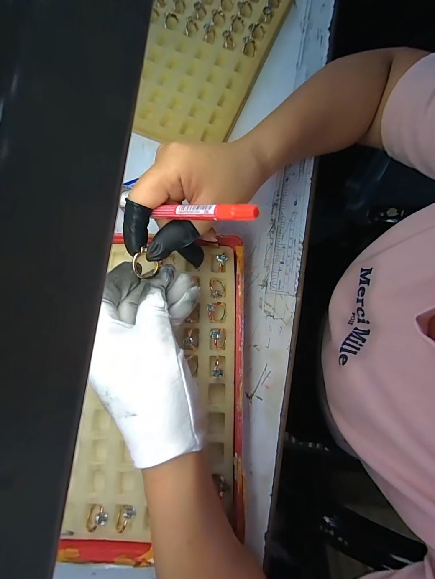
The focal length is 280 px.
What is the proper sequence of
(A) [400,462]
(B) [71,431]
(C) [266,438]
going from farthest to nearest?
1. (B) [71,431]
2. (C) [266,438]
3. (A) [400,462]

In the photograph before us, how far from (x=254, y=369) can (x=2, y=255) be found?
32.8cm

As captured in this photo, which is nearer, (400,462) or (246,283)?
(400,462)

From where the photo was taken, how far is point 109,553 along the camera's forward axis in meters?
0.226

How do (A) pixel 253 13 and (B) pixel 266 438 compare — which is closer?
(B) pixel 266 438

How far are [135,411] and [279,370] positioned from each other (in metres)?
0.161

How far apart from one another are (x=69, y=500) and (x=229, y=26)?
518 millimetres

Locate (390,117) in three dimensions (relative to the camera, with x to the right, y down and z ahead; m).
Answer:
(0.162, -0.162, 0.267)

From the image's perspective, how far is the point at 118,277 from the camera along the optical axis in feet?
0.668

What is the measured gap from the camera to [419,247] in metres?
0.240

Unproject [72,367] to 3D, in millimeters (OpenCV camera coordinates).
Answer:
(-177, 96, 348)

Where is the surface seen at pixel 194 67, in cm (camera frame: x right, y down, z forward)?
(-2.7, -25.5, 32.7)

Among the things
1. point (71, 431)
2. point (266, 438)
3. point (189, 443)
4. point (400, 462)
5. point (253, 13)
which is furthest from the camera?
point (253, 13)

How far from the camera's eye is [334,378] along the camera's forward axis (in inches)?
11.05

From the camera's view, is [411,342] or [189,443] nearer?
[189,443]

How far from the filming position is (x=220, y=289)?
0.278 m

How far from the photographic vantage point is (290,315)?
29.0 centimetres

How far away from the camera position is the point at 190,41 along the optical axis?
1.100 ft

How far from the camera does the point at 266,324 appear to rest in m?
0.289

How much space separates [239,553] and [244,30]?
0.514 m

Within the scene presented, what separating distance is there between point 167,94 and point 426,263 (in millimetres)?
315

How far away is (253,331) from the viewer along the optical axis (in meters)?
0.289

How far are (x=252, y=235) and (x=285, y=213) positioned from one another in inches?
1.73
